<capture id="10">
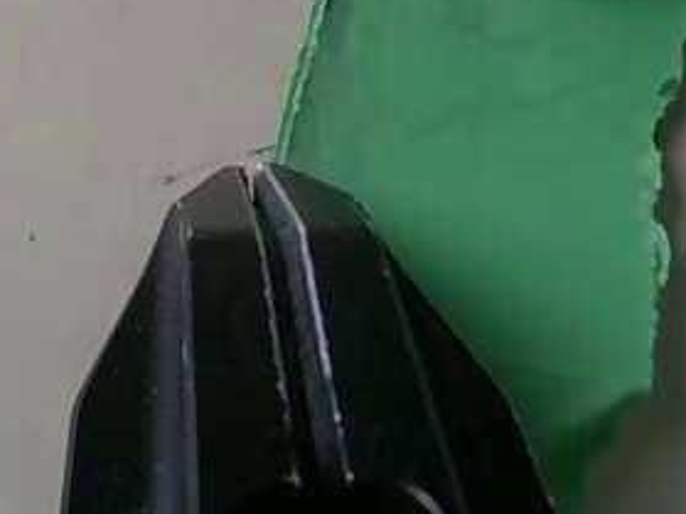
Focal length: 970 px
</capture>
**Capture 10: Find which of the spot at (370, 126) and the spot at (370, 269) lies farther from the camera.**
spot at (370, 126)

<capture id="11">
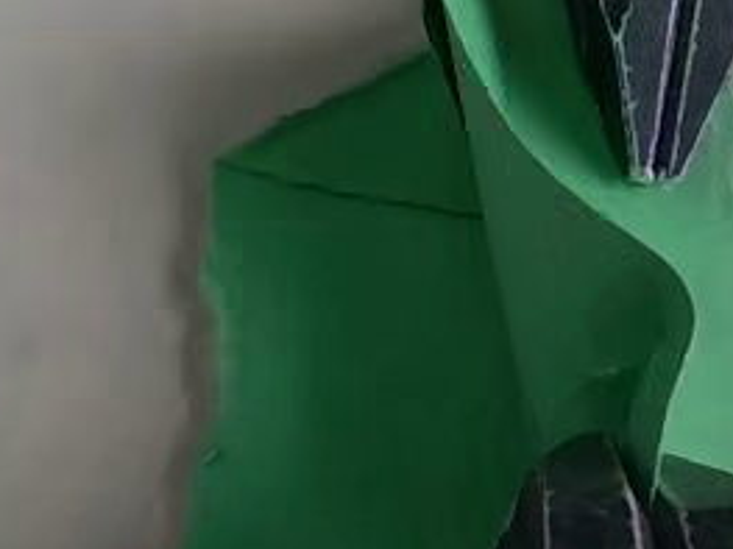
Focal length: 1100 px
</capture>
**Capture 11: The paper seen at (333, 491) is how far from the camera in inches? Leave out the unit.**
4.7

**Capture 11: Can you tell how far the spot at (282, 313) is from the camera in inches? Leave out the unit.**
5.1

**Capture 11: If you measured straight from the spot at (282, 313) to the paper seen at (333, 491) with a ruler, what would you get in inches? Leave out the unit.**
0.9

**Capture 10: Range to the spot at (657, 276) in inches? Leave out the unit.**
4.0

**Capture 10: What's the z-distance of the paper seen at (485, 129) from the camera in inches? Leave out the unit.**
4.2

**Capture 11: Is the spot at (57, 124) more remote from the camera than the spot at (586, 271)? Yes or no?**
yes

